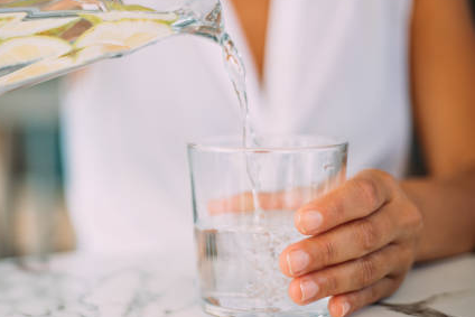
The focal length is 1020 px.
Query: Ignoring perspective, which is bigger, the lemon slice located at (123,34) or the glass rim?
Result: the glass rim
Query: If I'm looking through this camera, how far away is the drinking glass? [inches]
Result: roughly 20.9 inches
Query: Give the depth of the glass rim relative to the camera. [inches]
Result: roughly 20.5 inches
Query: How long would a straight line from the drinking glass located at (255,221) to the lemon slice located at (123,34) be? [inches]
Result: roughly 4.6 inches
